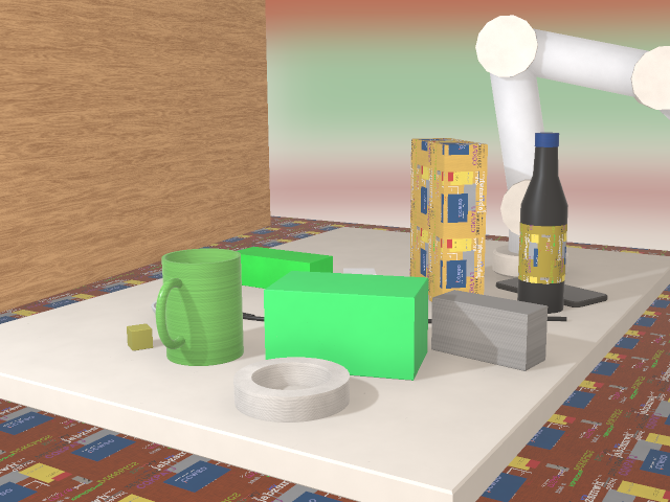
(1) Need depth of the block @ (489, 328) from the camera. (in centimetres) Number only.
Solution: 87.1
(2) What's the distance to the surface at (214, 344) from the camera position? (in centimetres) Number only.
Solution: 87.6
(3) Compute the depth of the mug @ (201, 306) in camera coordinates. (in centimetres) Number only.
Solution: 86.5
